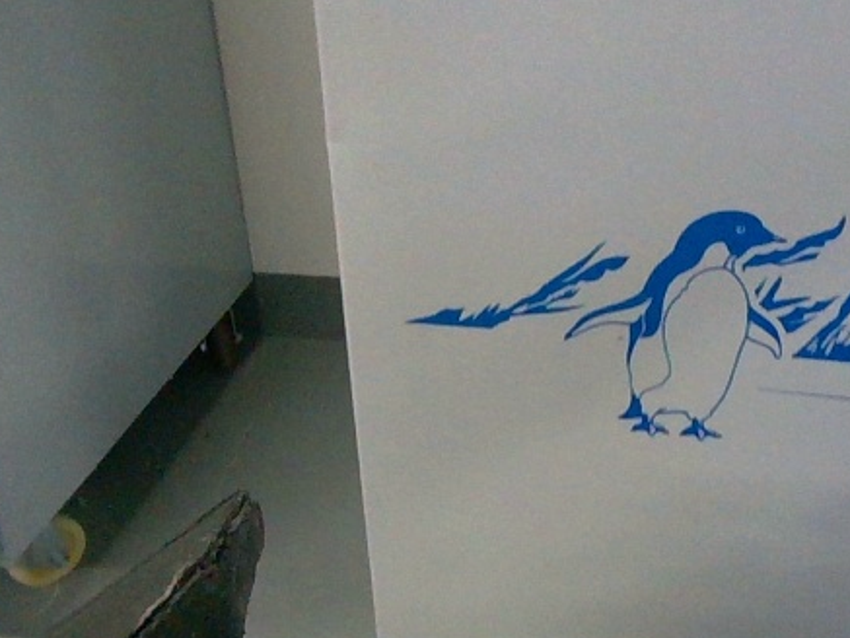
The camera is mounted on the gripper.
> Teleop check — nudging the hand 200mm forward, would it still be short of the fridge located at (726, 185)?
Yes.
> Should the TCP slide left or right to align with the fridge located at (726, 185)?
From what I can see, right.
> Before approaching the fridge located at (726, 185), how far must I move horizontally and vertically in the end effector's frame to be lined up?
Move the gripper 92mm right and 34mm down.
